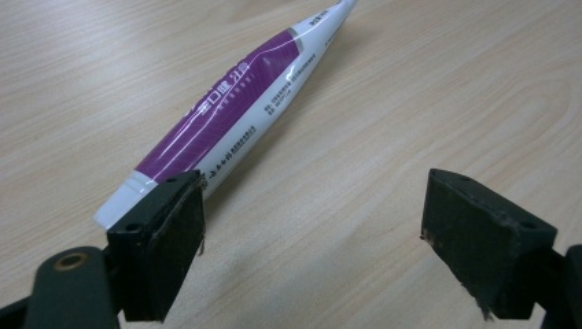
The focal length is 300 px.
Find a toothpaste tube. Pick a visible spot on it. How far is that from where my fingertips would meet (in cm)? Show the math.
Where the fingertips would meet: at (316, 184), depth ≈ 11.4 cm
Toothpaste tube: at (206, 143), depth ≈ 12.6 cm
Ahead = object depth - fingertip depth = 12.6 - 11.4 = 1.2 cm
Right of the fingertips ≈ -4.5 cm
Down from the fingertips ≈ -1.7 cm
Straight-line distance = √(ahead² + right² + down²) = √(1.2² + (-4.5)² + (-1.7)²) = 5.0 cm
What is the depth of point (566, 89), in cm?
18.1
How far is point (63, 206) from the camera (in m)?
0.14
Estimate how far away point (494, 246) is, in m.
0.07
